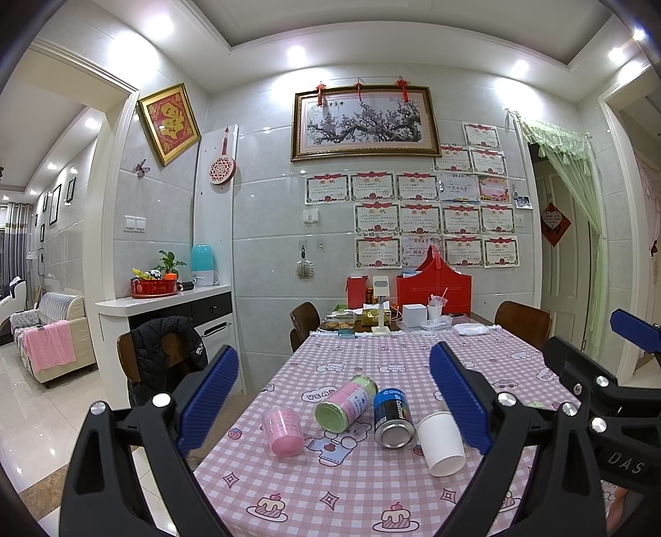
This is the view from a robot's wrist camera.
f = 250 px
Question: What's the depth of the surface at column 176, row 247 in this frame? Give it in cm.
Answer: 147.2

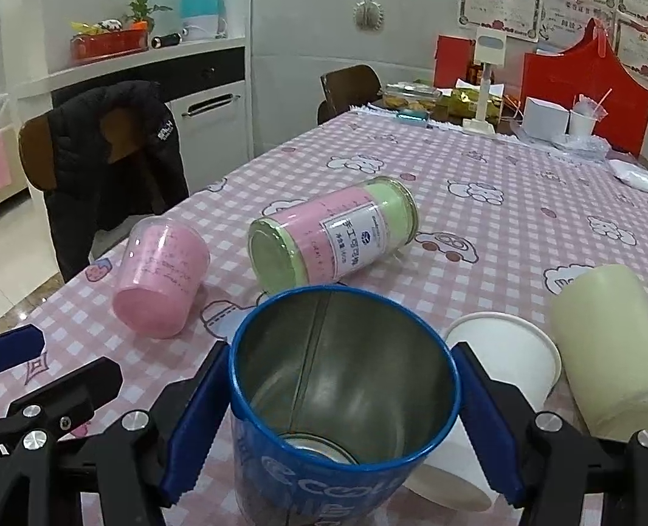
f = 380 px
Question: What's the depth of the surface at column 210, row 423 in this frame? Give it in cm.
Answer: 9.1

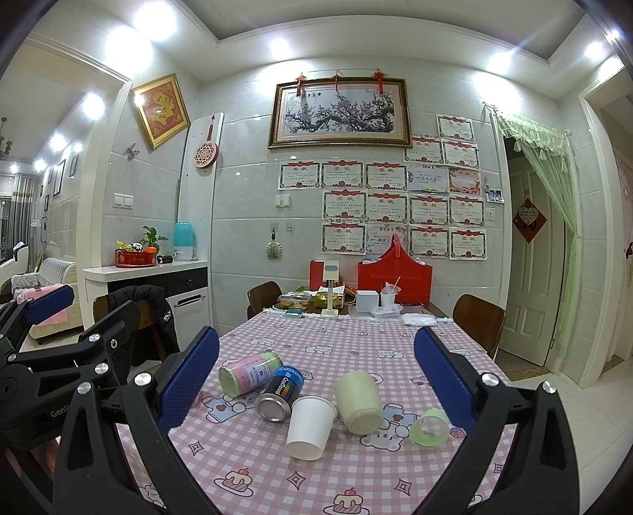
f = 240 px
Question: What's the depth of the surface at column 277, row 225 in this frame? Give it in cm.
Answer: 158.4

